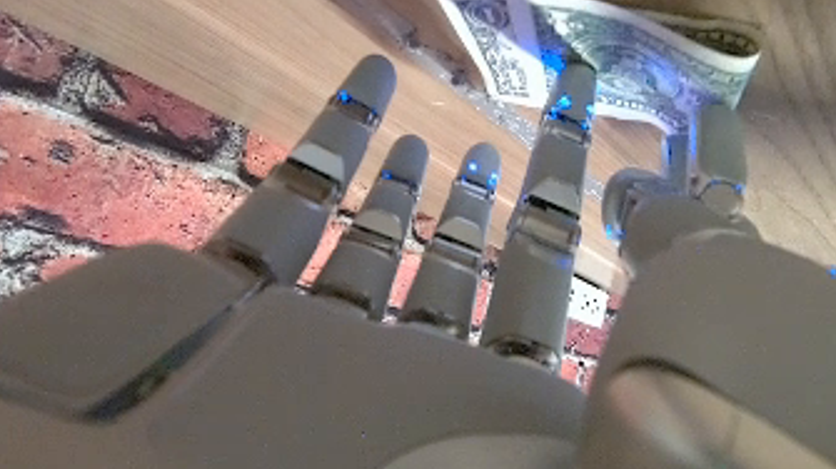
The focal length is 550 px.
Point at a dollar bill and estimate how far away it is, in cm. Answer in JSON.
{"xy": [672, 61], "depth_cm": 14.3}
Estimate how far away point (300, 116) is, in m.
0.330
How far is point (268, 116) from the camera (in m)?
0.352
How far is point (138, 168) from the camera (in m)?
0.356
